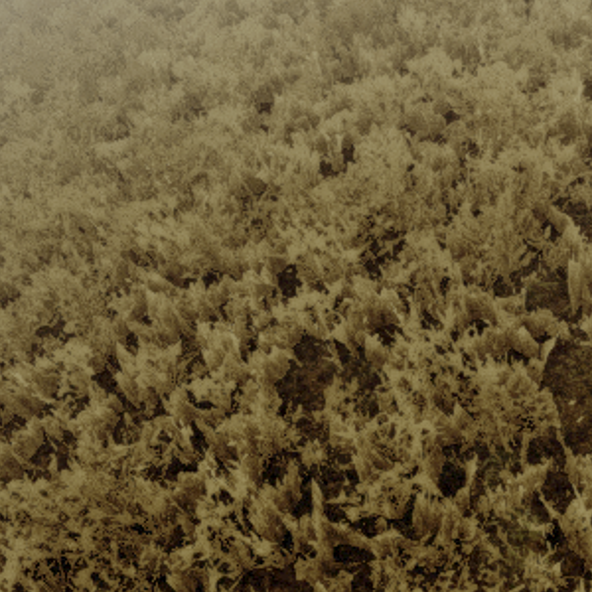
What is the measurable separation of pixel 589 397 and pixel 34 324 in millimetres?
3973

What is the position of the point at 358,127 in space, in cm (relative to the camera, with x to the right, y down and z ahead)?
(56, -156, 562)

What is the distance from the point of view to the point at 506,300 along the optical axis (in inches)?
156

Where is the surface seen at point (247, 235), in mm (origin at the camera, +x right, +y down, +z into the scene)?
(-414, -534, 5262)

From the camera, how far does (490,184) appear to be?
4525 millimetres

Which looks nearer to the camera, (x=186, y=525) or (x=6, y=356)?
(x=186, y=525)

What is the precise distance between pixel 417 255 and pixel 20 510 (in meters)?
2.82

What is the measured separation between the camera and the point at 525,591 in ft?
10.5

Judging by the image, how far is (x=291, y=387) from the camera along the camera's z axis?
14.0 feet

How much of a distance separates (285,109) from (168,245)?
6.52ft

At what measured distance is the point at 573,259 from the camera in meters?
3.82

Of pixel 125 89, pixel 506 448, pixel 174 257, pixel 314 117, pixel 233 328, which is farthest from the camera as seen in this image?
pixel 125 89

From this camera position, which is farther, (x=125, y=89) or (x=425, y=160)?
(x=125, y=89)

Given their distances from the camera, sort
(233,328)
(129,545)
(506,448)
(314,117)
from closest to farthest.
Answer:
(506,448) < (129,545) < (233,328) < (314,117)

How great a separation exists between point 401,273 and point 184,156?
2.56 meters

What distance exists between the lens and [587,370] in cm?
378

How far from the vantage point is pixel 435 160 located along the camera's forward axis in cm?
499

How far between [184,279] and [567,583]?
3.22m

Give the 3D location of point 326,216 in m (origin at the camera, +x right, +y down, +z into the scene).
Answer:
(0.21, -0.59, 4.45)

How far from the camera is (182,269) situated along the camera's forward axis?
16.5ft

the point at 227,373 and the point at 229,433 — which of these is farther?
the point at 227,373

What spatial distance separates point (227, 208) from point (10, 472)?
99.6 inches

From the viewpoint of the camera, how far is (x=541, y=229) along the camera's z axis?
435cm
